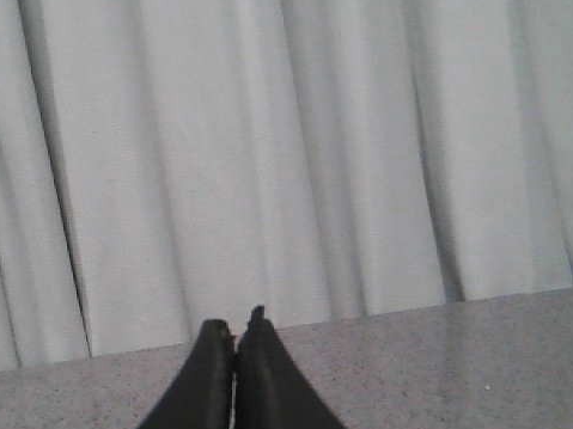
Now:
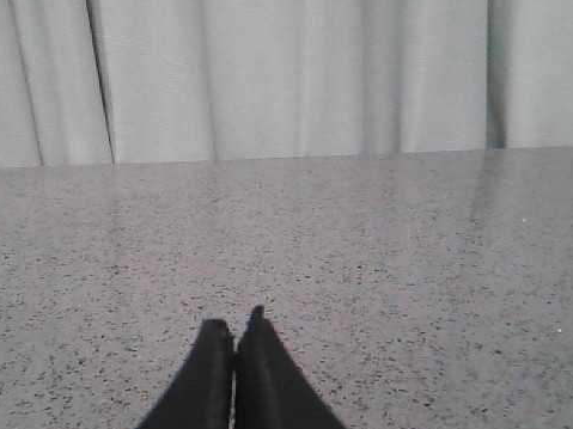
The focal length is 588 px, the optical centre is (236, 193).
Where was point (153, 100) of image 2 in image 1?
[126, 291]
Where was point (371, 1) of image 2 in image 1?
[319, 180]
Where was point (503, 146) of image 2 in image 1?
[461, 300]
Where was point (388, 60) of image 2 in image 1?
[342, 230]
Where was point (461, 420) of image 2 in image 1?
out of view
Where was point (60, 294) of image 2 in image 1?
out of view
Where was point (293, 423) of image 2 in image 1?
on the gripper
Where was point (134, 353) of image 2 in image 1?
out of view
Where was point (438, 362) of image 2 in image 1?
out of view
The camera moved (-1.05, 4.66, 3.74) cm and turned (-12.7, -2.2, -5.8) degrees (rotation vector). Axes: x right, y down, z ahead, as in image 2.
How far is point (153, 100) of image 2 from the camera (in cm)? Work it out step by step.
In image 1: (126, 291)
Lens distortion: small
Corrected for the turn = (126, 291) rotated by (12.7, 2.2, 5.8) degrees = (148, 149)
Shift in y = 149 - 100 = 49 px
Pixels from centre = 149 - 193 = -44 px
Depth = (focal length * move down - pixels from centre * move ahead) / shift = (588 * 4.66 - (-44) * 3.74) / 49 = (2740.08 - (-164.56)) / 49 = 2904.64 / 49 = 59.3 cm
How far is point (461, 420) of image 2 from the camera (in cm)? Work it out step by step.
In image 1: out of view, so can't triangulate
Depth ~ 24.5 cm
